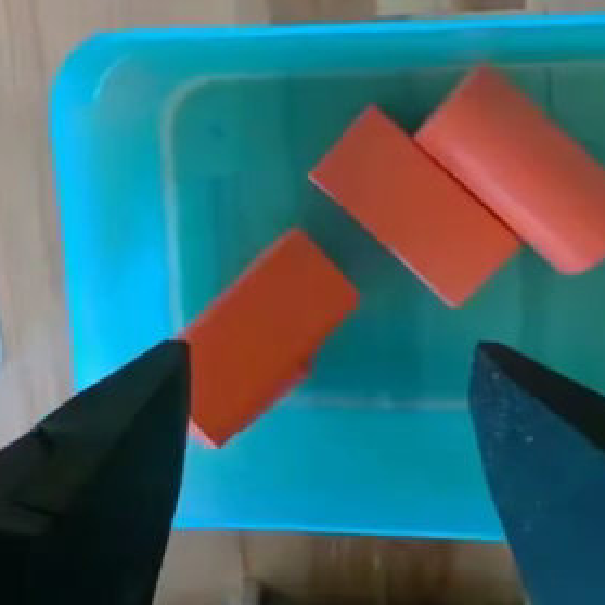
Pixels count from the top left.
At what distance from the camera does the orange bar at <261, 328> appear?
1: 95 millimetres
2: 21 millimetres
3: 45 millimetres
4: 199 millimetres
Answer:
4
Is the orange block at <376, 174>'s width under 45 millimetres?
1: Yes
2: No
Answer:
1
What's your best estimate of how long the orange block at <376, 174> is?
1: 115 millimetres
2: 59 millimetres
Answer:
2
